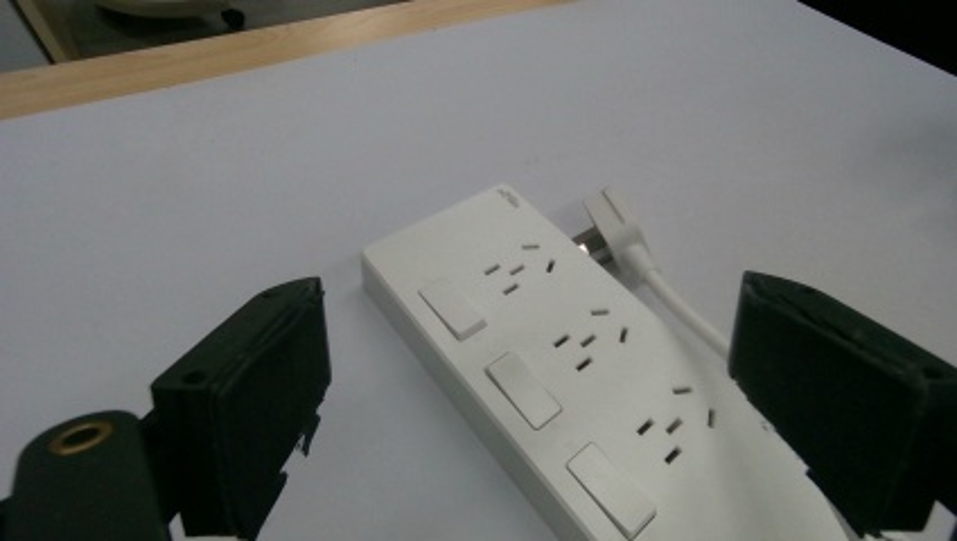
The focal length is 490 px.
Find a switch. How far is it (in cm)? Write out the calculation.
Location: (617, 492)
Edges: (598, 502), (628, 477)
Size in pixels = sqrt((628 - 598)^2 + (502 - 477)^2) = 39 px
Physical size ≈ 1.3 cm
Depth = focal length * physical size / size in pixels = 490 * 1.3 / 39 = 16.3 cm
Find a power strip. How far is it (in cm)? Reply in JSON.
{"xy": [639, 451], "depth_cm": 16.9}
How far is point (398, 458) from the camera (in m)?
0.182
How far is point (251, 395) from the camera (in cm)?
6.8
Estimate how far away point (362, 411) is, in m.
0.193
